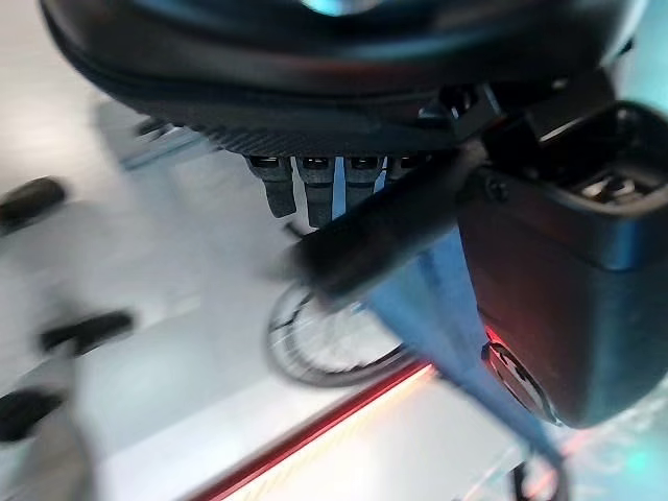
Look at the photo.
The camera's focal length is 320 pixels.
(1) If you measured from the camera, would the spot at (383, 193) or the spot at (362, 111) be closer?
Solution: The spot at (362, 111)
(2) What's the distance between the spot at (383, 193) and the spot at (128, 359)? Report lengths in centimeters.
Solution: Approx. 86.1 centimetres
(3) What's the camera depth reading for the spot at (450, 175)? Report lengths in centimeters.
Solution: Approx. 9.2 centimetres
